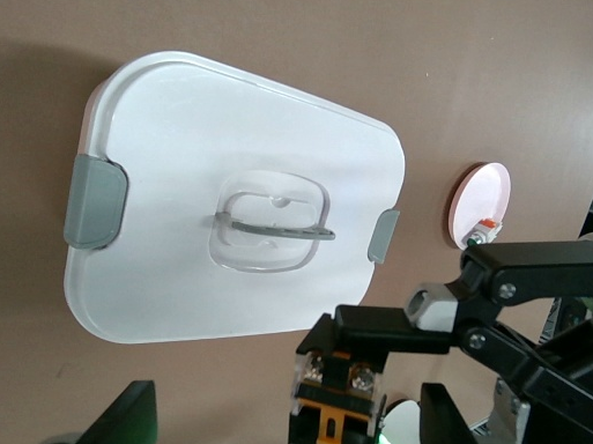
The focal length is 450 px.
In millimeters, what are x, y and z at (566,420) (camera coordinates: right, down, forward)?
(107, 79, 169)

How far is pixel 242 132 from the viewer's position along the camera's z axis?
0.37 m

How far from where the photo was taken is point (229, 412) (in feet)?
2.24

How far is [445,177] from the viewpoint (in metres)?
0.80

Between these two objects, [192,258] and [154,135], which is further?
[192,258]

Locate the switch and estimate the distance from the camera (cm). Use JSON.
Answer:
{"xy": [339, 413], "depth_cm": 15.8}

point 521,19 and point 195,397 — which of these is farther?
point 521,19

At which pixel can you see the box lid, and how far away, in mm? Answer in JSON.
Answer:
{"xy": [230, 127], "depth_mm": 360}

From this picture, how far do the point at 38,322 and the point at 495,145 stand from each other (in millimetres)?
808

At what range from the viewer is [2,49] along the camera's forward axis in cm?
38.9

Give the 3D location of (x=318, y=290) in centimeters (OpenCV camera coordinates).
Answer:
(2.4, 7.5, 48.2)

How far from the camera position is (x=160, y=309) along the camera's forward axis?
0.38 meters

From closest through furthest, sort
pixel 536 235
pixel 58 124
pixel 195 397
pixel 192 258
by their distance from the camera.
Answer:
pixel 192 258 < pixel 58 124 < pixel 195 397 < pixel 536 235

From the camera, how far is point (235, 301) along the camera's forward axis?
42.3cm

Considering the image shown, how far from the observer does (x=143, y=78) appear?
0.31m

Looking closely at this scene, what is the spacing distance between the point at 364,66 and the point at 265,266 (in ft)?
1.11

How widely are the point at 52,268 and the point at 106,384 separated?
0.17 metres

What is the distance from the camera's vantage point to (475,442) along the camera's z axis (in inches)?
4.55

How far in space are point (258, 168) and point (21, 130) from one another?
0.721ft
